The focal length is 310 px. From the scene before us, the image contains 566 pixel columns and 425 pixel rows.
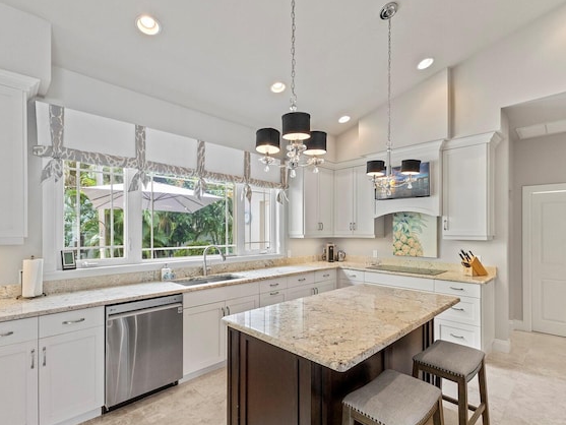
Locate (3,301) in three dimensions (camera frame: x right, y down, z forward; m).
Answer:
(-2.15, 0.68, 2.37)

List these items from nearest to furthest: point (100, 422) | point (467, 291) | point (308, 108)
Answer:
point (100, 422) → point (467, 291) → point (308, 108)

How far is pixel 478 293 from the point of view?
3369mm

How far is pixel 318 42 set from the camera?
124 inches

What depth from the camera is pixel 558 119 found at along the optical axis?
3876 millimetres

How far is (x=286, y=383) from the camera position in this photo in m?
1.67

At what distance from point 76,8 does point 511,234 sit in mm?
5713

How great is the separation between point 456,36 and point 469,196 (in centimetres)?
186

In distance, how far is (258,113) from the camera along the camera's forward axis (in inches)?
159

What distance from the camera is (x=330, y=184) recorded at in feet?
16.9

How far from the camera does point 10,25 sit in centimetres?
224

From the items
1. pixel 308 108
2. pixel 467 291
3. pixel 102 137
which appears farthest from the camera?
pixel 308 108

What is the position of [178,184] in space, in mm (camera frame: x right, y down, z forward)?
(-1245, -333, 3668)

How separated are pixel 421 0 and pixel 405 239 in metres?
2.93

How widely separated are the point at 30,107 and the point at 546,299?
6491 millimetres

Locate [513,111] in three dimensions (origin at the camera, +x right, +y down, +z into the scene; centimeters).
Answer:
(281, -123, 377)

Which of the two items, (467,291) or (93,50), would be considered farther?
(467,291)

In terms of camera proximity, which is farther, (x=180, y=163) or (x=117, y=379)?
(x=180, y=163)

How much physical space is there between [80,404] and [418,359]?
8.17 feet

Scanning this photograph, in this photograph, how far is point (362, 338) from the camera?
5.11 ft

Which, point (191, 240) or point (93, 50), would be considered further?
point (191, 240)

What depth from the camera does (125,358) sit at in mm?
2543

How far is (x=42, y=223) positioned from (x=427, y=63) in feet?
14.8
